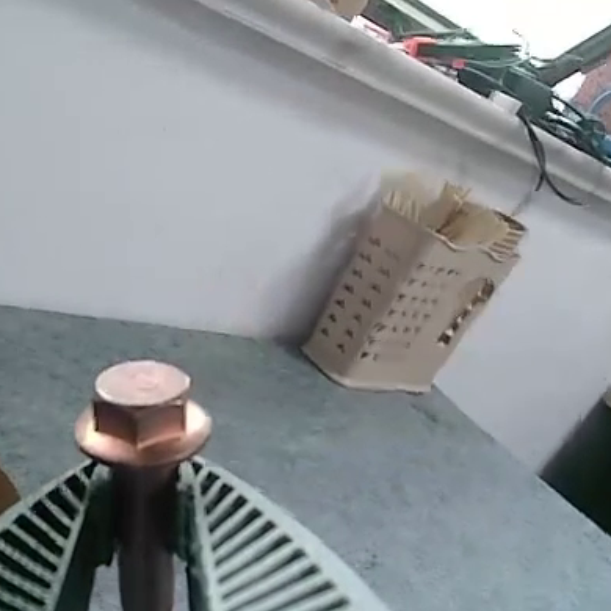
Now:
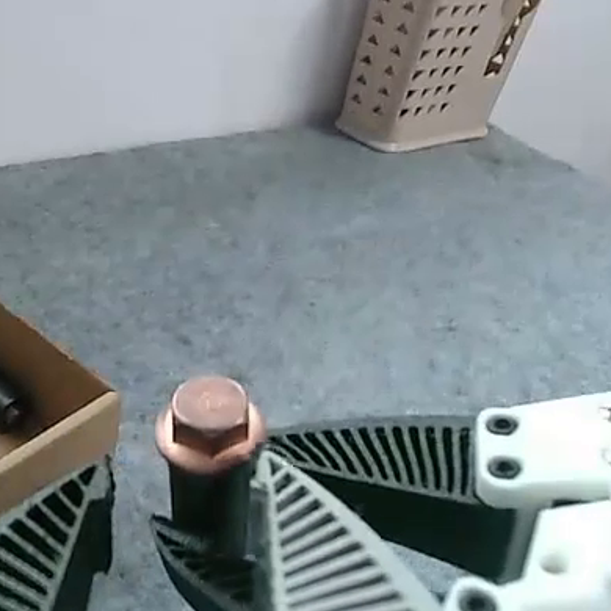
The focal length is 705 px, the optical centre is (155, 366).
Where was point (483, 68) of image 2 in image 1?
[436, 336]
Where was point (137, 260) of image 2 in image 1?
hidden
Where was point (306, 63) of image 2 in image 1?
[289, 291]
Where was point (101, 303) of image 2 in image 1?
[63, 458]
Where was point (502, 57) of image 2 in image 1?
[452, 331]
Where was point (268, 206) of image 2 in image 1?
[232, 406]
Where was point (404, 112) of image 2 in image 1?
[364, 354]
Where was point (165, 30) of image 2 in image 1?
[178, 233]
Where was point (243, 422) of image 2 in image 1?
moved
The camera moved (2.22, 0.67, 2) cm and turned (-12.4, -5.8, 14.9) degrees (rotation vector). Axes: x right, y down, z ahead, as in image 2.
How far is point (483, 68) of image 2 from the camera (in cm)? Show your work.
In image 1: (436, 336)
Lens distortion: small
With the camera's turn undone = (436, 336) rotated by (12.4, 5.8, -14.9) degrees = (497, 86)
Disparity in y = 86 − 68 = 18 px
Pixels from centre = 86 − 366 = -280 px
Depth = (focal length × move down − pixels from centre × move ahead) ÷ disparity = (705 × 0.67 − (-280) × 2) ÷ 18 = (472.35 − (-560)) ÷ 18 = 1032.35 ÷ 18 = 57.4 cm
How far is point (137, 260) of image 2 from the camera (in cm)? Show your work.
In image 1: hidden, so can't triangulate
Depth ≈ 42.3 cm
